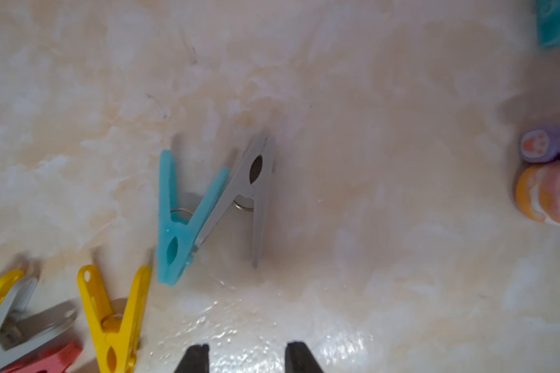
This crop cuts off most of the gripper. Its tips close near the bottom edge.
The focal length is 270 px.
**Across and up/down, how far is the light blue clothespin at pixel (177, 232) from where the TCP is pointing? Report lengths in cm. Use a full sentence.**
The end effector points straight at the light blue clothespin at pixel (177, 232) after shifting 3.5cm to the left and 2.4cm up.

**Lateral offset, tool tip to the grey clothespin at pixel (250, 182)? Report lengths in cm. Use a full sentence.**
The side offset from the fingertips to the grey clothespin at pixel (250, 182) works out to 0.2cm to the left.

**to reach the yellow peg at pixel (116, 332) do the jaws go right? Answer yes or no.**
no

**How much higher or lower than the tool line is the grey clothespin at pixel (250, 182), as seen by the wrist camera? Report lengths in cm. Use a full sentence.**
In the gripper frame, the grey clothespin at pixel (250, 182)'s up/down displacement from the approach line is 4.3cm up.

